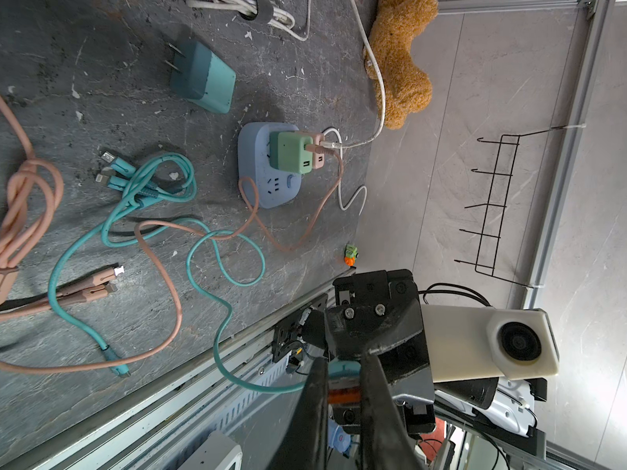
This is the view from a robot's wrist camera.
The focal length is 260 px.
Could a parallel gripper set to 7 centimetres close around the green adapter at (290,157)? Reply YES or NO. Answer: YES.
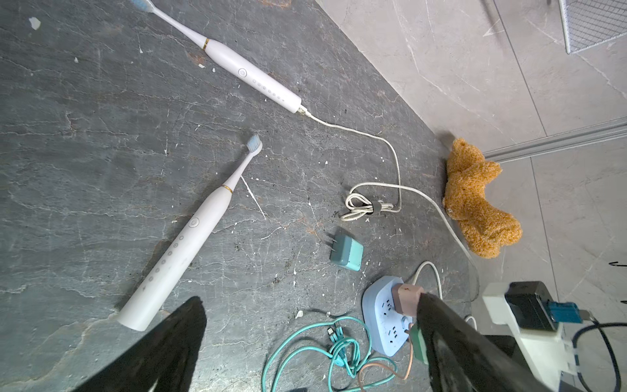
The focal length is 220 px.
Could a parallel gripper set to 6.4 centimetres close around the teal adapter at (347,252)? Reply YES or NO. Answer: YES.
